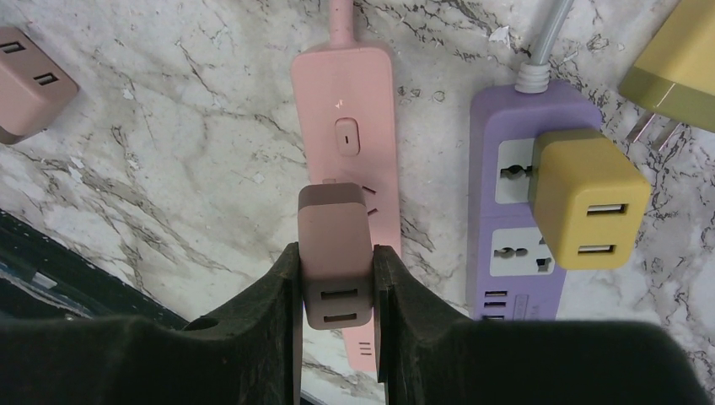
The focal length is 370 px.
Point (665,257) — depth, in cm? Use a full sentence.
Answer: In camera coordinates, point (665,257) has a depth of 22.4 cm.
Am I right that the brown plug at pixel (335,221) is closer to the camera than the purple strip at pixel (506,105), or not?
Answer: Yes
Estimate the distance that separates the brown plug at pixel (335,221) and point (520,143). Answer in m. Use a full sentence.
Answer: From the brown plug at pixel (335,221) to point (520,143) it is 0.090 m.
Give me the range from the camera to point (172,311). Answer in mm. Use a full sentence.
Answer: The range from the camera to point (172,311) is 304 mm.
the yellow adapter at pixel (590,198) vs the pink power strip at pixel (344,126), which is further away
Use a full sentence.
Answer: For the yellow adapter at pixel (590,198) versus the pink power strip at pixel (344,126), the deeper object is the pink power strip.
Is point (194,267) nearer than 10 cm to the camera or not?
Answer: No
